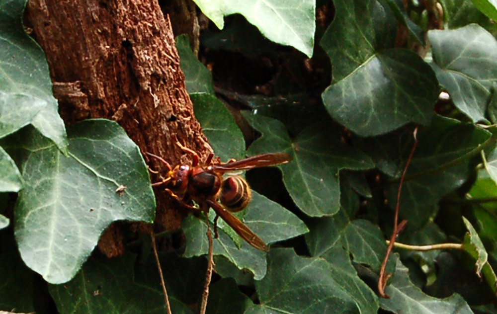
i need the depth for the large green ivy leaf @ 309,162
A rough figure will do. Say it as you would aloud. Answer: Twenty-eight centimetres
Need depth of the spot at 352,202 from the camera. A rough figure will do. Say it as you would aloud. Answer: Thirty centimetres
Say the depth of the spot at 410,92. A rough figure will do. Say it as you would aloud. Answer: Twenty-nine centimetres
